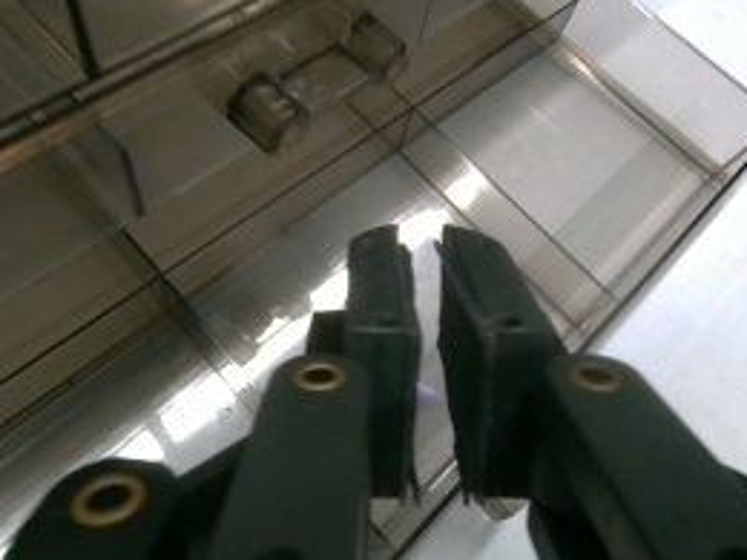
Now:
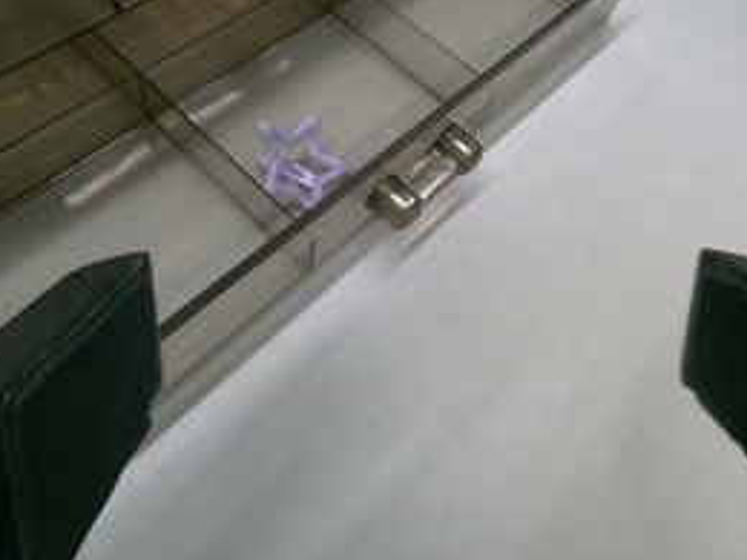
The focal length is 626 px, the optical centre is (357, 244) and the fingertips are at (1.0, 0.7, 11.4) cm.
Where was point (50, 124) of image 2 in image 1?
[43, 356]
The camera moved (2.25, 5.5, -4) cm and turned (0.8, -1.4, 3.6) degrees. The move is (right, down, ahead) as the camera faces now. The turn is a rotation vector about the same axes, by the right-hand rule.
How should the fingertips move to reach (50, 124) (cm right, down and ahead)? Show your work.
Match in image 1: (43, 356)
Lens distortion: small
Corrected for the turn = (43, 356) rotated by (-0.8, 1.4, -3.6) degrees = (69, 383)
Parallax in y = 383 − 124 = 259 px
Pixels from centre = 383 − 244 = 139 px
Depth = (focal length × move down − pixels from centre × move ahead) / parallax = (626 × 5.5 − 139 × (-4)) / 259 = (3443 − (-556)) / 259 = 3999 / 259 = 15.4 cm
Right of the camera = (x − centre x) × depth / focal length = (50 − 357) × 15.4 / 626 = -7.6 cm
Down from the camera = (y − centre y) × depth / focal length = (124 − 244) × 15.4 / 626 = -3.0 cm
Offset = (right, down, depth) − fingertips = (-7.6, -3.0, 15.4) − (1.0, 0.7, 11.4) = (-8.6, -3.7, 4.0) cm
If I closed now, would that point be between the fingertips? no
